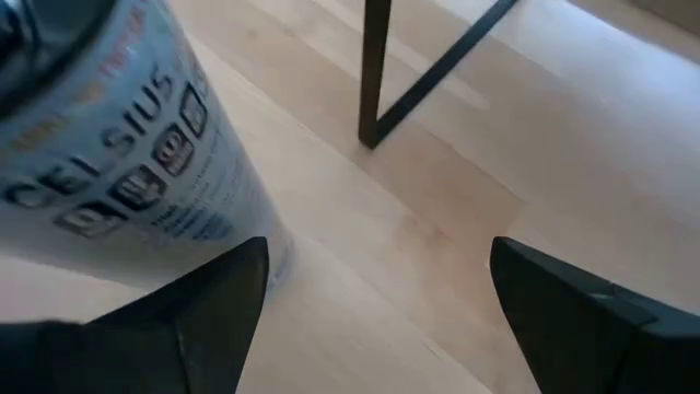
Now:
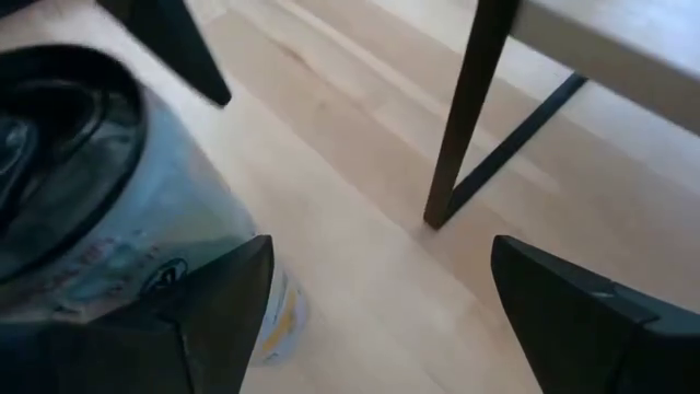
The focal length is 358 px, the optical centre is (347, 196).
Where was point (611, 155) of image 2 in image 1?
[538, 73]
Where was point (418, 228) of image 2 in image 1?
[354, 149]
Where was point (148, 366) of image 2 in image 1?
on the gripper
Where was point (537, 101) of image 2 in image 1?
[467, 23]
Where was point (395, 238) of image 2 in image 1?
[331, 160]
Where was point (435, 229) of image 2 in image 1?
[371, 148]
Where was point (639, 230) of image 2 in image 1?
[561, 140]
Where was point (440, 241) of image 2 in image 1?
[376, 159]
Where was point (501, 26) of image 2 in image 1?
out of view
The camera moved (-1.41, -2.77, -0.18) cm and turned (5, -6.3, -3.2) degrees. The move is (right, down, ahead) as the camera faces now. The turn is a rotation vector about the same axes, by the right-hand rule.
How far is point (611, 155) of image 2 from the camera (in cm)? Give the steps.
Same point in image 1: (538, 73)
Lens distortion: small
With the camera's turn undone = (538, 73) rotated by (-5, 6.3, 3.2) degrees = (592, 112)
Disparity in y = 112 − 155 = -43 px
Pixels from centre = 112 − 196 = -84 px
Depth = (focal length × move down − pixels from centre × move ahead) ÷ disparity = (358 × (-2.77) − (-84) × (-0.18)) ÷ (-43) = (-991.66 − 15.12) ÷ (-43) = -1006.78 ÷ (-43) = 23.4 cm
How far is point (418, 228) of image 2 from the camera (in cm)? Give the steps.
Same point in image 1: (354, 149)
Lens distortion: small
With the camera's turn undone = (354, 149) rotated by (-5, 6.3, 3.2) degrees = (395, 182)
Disparity in y = 182 − 228 = -46 px
Pixels from centre = 182 − 196 = -14 px
Depth = (focal length × move down − pixels from centre × move ahead) ÷ disparity = (358 × (-2.77) − (-14) × (-0.18)) ÷ (-46) = (-991.66 − 2.52) ÷ (-46) = -994.18 ÷ (-46) = 21.6 cm
